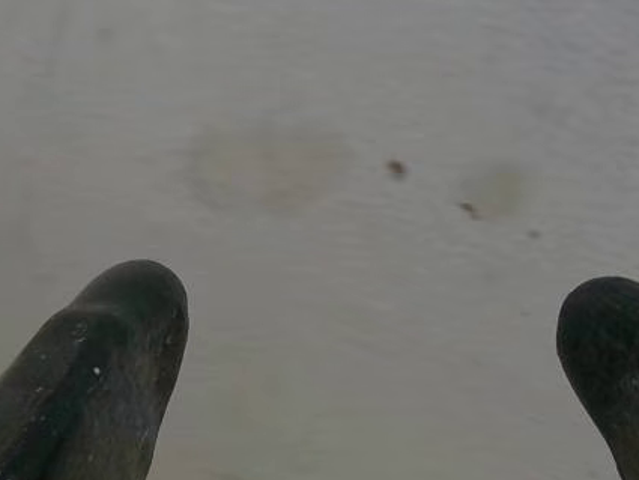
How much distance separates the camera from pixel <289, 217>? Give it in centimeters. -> 27.2 cm.
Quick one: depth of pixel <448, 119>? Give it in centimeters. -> 23.7 cm.
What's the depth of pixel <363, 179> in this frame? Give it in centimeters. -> 25.6 cm.
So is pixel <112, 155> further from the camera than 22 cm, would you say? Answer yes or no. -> Yes.
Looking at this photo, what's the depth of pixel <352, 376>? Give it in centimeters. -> 28.0 cm.
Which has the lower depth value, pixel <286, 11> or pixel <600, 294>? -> Pixel <600, 294>.
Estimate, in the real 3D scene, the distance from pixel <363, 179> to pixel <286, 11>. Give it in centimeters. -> 7.5 cm.
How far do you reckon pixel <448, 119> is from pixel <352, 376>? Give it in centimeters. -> 12.3 cm.
